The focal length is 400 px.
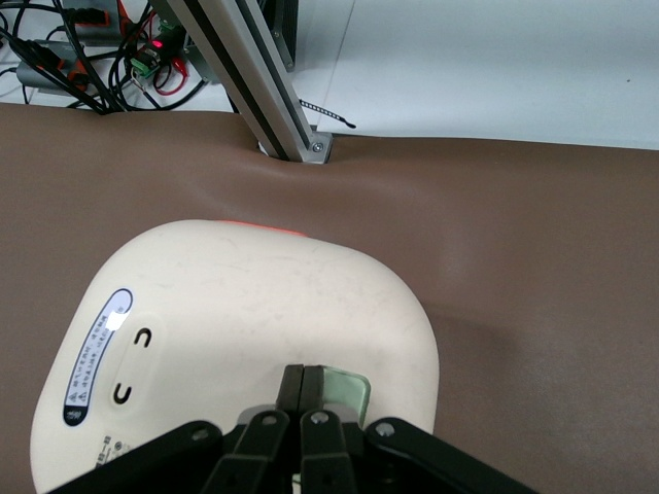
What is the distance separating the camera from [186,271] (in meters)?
0.187

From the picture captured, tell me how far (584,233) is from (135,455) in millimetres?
368

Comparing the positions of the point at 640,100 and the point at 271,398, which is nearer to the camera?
the point at 271,398

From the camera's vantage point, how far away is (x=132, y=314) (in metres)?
0.184

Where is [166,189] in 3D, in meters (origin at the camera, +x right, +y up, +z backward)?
(-0.190, 0.066, -0.447)

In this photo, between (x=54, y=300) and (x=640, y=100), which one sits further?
(x=54, y=300)

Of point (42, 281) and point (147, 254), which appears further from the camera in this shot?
point (42, 281)

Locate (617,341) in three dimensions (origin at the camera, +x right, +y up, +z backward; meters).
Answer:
(0.224, -0.074, -0.311)

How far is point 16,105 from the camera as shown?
0.559 metres

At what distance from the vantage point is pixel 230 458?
87 mm

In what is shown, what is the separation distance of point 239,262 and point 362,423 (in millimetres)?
89

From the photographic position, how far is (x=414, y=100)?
431mm

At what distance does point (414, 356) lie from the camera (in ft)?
0.536

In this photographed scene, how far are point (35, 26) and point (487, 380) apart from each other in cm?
80.8

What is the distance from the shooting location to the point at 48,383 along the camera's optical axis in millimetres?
183

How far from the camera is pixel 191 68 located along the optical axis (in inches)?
20.34

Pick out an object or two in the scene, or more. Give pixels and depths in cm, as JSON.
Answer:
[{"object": "metal post", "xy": [247, 77], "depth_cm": 30.7}]

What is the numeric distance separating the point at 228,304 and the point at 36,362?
14.24 inches
